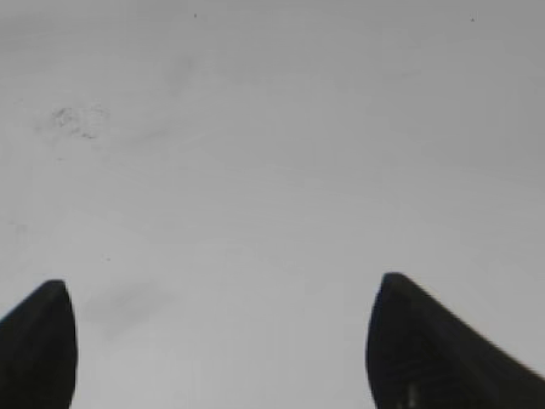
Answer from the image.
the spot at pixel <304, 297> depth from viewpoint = 0.365 metres
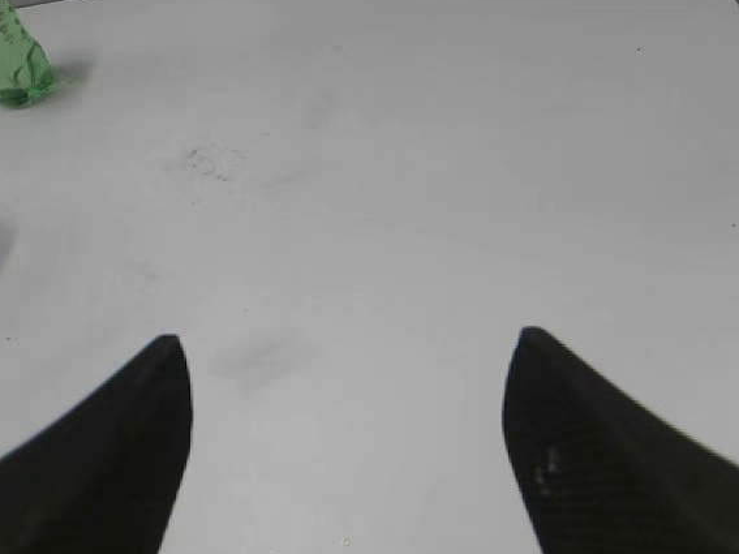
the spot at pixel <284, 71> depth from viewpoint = 0.534 metres
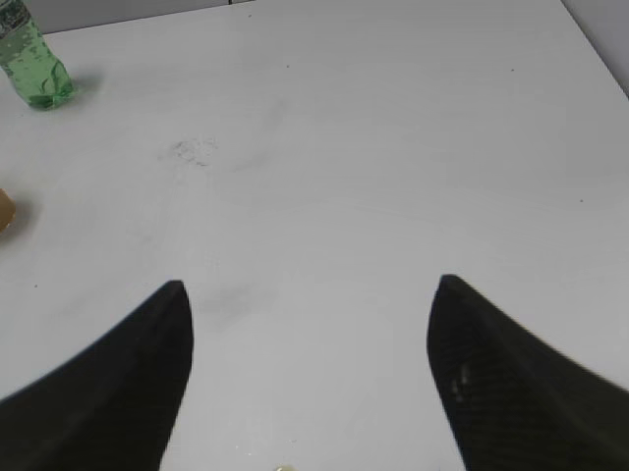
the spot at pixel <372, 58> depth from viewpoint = 0.536 metres
